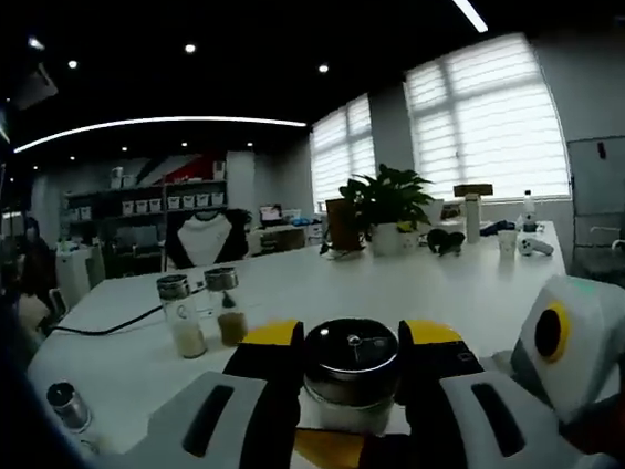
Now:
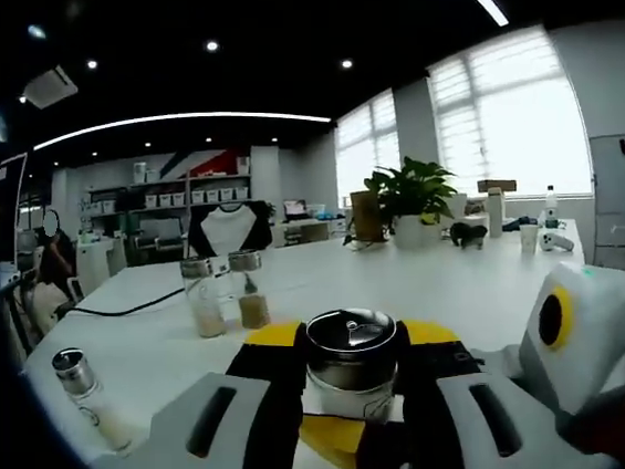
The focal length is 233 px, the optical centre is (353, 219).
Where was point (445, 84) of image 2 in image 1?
[422, 89]
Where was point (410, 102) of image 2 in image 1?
[386, 107]
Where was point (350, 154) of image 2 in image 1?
[325, 159]
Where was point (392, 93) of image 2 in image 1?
[367, 98]
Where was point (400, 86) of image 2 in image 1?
[377, 92]
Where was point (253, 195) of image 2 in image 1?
[229, 200]
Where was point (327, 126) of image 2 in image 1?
[303, 131]
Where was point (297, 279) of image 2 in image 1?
[274, 291]
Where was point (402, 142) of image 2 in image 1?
[377, 147]
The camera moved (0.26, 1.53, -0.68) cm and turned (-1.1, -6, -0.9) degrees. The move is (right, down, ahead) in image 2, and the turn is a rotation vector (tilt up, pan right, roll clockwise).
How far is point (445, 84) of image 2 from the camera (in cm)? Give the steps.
Match in image 1: (422, 89)
Lens distortion: too large to triangulate
Estimated depth ~ 230.6 cm
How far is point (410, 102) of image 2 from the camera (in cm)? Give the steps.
Match in image 1: (386, 107)
Lens distortion: too large to triangulate
Estimated depth ~ 277.8 cm
